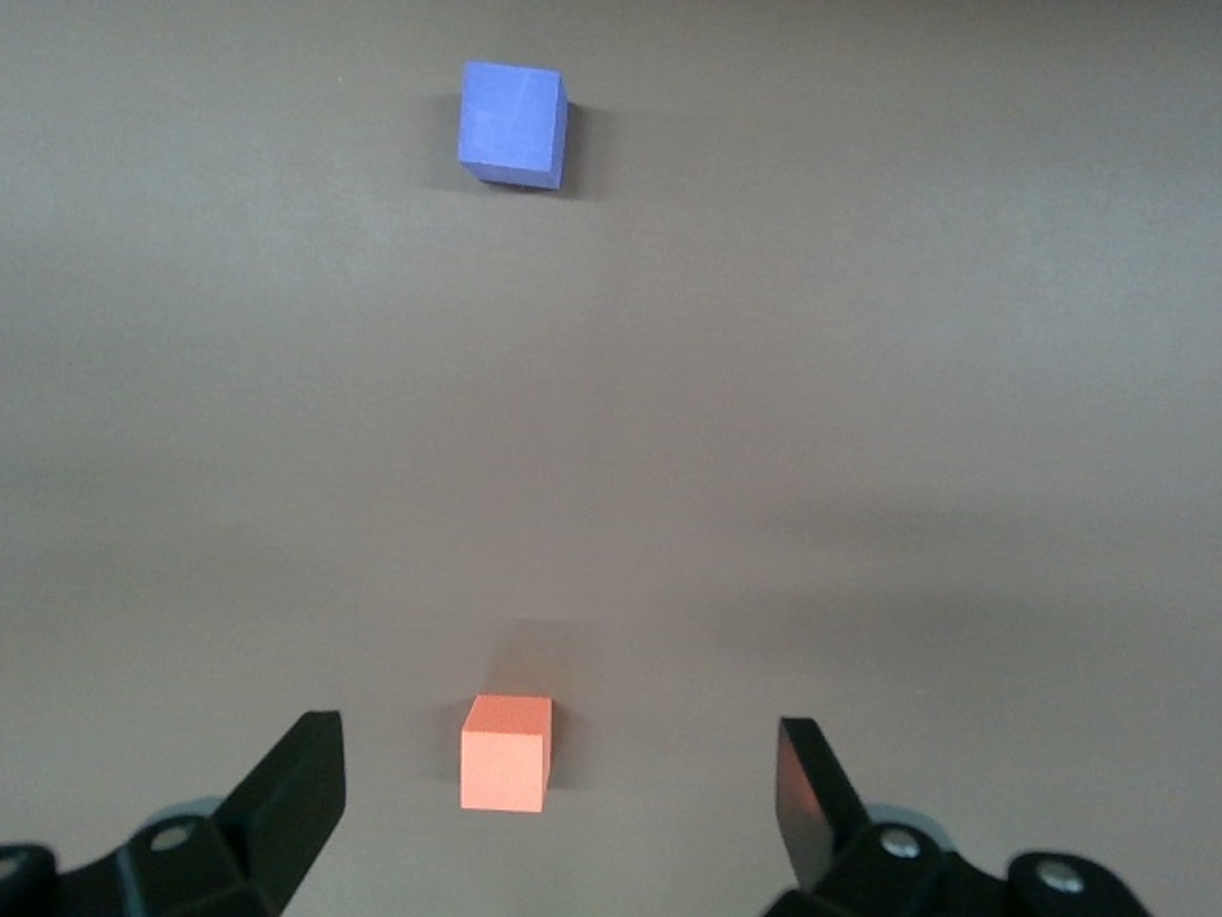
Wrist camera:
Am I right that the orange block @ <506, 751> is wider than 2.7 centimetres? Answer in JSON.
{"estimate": true}
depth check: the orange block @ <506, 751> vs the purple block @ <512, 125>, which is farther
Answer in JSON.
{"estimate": "orange block"}
